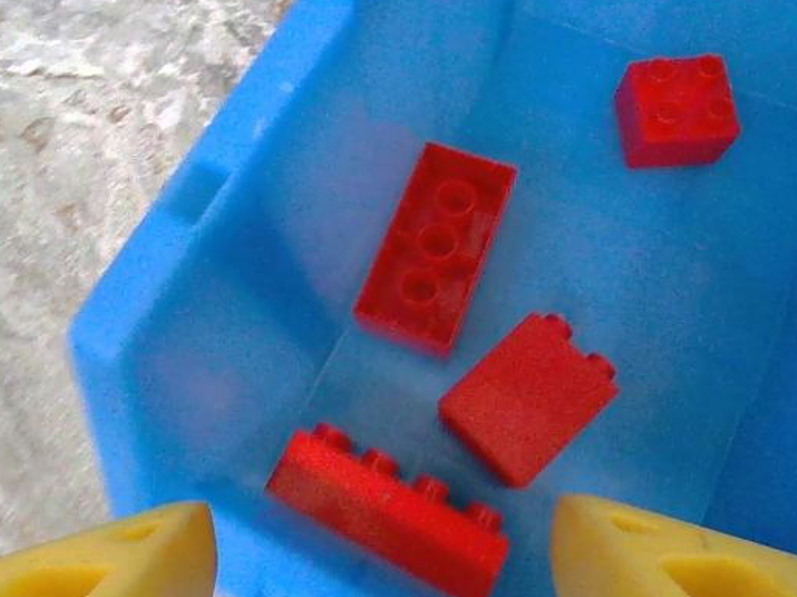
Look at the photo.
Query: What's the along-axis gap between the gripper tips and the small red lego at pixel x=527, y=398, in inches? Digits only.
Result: 2.6
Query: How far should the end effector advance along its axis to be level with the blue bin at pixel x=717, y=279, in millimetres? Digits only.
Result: 116
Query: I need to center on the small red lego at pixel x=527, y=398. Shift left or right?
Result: right
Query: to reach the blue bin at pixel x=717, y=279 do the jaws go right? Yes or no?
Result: yes
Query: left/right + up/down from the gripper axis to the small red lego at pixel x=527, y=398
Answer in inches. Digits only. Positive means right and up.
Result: (1.6, -0.9)
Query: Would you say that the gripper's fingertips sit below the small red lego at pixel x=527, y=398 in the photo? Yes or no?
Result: yes
